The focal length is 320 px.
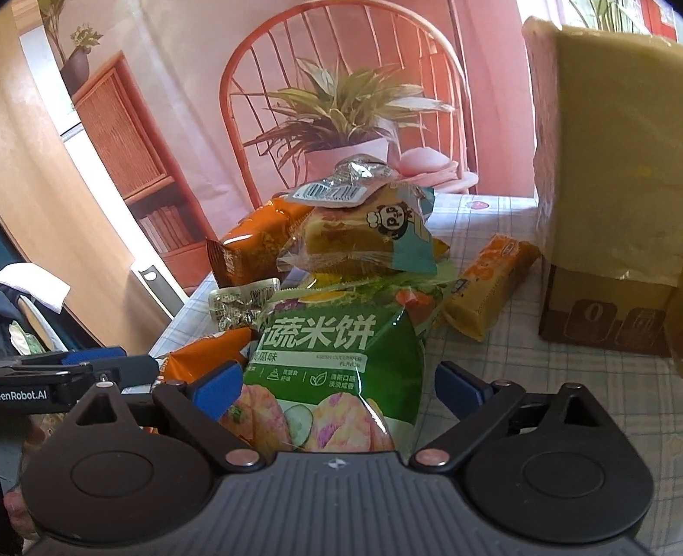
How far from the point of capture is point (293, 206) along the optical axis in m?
0.294

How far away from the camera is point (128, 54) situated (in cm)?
38.5

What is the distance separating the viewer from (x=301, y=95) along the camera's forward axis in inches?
17.83

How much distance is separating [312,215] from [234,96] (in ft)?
1.248

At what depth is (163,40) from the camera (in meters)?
0.379

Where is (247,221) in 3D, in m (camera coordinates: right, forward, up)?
(-0.083, 0.278, 0.051)

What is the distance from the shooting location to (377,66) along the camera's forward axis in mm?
411

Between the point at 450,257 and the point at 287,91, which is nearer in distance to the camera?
the point at 450,257

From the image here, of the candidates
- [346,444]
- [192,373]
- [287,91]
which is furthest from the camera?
[287,91]

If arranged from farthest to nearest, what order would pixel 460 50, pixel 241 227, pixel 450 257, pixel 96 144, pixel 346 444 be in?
pixel 96 144
pixel 460 50
pixel 450 257
pixel 241 227
pixel 346 444

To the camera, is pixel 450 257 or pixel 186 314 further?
pixel 186 314

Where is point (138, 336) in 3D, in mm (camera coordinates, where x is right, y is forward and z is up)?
(-762, 1040, -217)

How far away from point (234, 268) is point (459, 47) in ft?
1.441

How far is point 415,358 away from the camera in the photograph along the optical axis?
0.549ft

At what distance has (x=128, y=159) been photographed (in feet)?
1.758

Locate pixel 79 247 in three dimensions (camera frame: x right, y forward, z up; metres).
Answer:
(-0.845, 0.795, 0.104)

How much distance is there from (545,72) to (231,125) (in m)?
0.500

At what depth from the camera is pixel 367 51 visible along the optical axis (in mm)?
396

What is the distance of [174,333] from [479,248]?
1.179 feet

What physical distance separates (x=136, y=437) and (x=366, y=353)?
11.7 cm

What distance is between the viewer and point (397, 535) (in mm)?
36

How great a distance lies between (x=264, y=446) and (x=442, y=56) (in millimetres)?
515

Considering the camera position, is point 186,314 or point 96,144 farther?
point 96,144
